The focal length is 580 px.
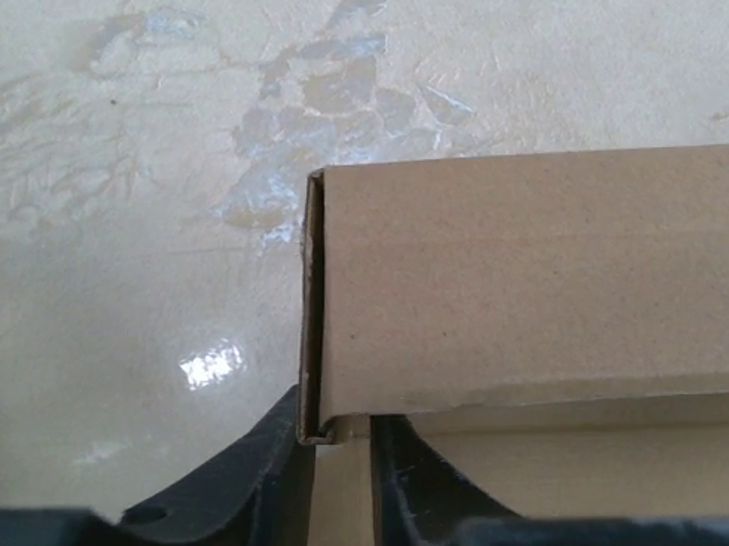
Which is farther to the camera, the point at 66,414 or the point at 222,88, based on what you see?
the point at 222,88

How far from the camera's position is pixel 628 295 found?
0.10m

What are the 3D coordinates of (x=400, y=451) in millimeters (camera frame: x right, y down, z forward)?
(6, 31, 99)

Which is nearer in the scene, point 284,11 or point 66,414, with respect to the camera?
point 66,414

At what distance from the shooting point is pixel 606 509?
0.18 metres

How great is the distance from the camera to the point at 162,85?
220 millimetres

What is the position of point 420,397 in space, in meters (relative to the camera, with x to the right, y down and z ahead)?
(0.010, 0.021, 0.098)

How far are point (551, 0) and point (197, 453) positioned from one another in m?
0.21

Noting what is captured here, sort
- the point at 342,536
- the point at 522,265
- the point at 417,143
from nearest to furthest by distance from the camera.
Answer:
the point at 522,265 < the point at 342,536 < the point at 417,143

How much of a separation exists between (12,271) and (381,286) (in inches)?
6.39

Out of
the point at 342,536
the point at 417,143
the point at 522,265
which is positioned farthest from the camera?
the point at 417,143

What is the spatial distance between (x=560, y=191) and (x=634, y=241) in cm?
1.7

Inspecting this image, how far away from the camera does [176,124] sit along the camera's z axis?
0.711 feet

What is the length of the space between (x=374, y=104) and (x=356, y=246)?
0.390ft

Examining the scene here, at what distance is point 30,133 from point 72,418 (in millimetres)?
106

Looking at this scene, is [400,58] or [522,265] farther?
[400,58]

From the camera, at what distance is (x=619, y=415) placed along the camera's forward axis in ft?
0.63

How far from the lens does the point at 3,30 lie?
22.6cm

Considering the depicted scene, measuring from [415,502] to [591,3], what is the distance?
212mm

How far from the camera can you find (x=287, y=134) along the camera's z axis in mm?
215

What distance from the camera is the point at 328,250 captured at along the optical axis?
11.2 cm

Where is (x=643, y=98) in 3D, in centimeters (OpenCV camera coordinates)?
(10.3, -6.4, 21.5)

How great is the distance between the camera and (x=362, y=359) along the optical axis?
0.336 feet
